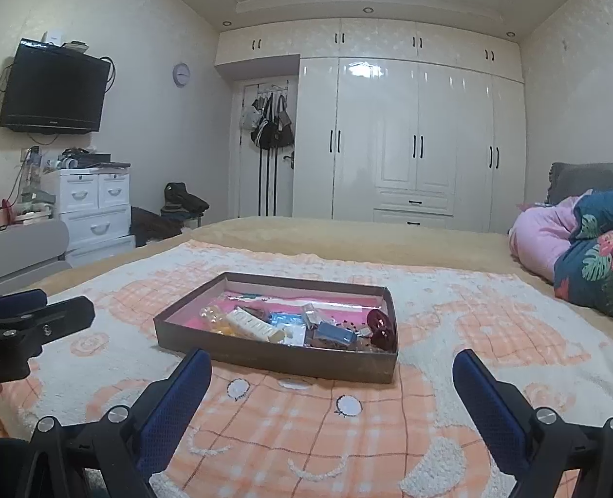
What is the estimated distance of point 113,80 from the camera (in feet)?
4.846

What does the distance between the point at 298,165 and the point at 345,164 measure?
18.47 inches

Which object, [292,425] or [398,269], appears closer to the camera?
[292,425]

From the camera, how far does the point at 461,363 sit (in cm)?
9.2

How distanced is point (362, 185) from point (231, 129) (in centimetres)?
187.5

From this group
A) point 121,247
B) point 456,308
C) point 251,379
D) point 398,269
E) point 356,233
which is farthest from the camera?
point 121,247

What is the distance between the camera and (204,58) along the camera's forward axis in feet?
8.587

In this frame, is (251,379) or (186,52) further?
(186,52)

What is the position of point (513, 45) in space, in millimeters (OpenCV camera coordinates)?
(2165, -2307, 2093)

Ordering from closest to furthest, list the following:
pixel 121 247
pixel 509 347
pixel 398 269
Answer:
pixel 509 347 → pixel 398 269 → pixel 121 247

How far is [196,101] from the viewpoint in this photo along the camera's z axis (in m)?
2.682

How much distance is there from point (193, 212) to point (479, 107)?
9.445ft

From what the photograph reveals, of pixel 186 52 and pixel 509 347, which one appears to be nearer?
pixel 509 347

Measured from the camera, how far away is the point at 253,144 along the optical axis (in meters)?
3.476

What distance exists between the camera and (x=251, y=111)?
132.19 inches

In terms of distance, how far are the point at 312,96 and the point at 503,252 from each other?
2.368m

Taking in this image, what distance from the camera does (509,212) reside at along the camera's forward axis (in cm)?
247.8

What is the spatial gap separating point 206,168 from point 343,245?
2564 millimetres

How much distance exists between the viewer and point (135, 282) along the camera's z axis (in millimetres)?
559

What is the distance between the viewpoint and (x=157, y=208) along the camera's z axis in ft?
7.831

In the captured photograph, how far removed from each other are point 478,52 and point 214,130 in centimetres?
303.0

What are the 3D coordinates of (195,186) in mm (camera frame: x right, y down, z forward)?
(-1165, -666, 2951)

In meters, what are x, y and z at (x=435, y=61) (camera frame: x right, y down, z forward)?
(1.230, -1.923, 2.366)
